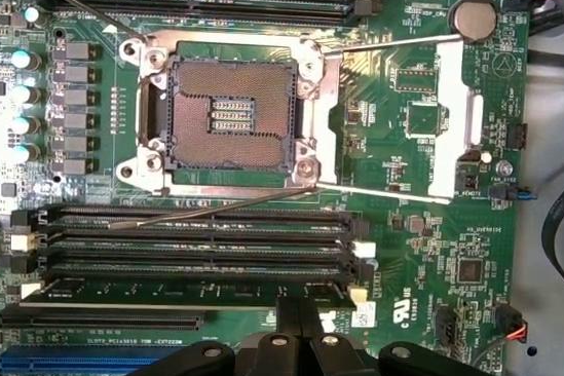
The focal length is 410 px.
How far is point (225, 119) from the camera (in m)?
0.19
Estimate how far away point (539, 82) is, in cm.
21.2
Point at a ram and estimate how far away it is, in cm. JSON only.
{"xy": [185, 291], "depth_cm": 17.6}
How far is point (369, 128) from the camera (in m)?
0.20
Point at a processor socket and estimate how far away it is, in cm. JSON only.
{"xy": [228, 114], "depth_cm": 18.9}
